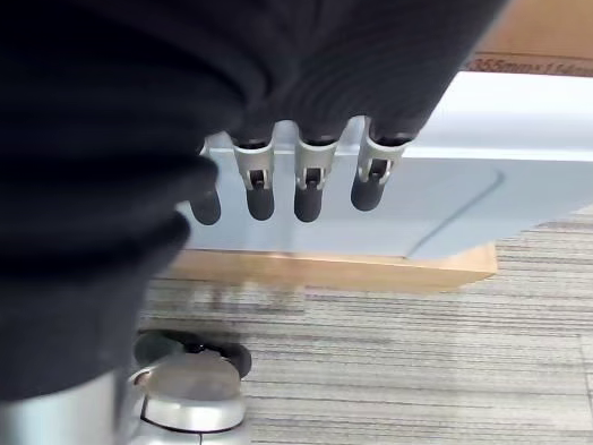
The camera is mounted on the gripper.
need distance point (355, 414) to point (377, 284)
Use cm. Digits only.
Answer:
21
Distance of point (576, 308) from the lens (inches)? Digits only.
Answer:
27
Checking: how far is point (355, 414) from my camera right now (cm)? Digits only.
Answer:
57
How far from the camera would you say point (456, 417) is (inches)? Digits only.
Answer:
23
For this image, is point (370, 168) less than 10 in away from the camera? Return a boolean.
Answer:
True
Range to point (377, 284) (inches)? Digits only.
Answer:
24
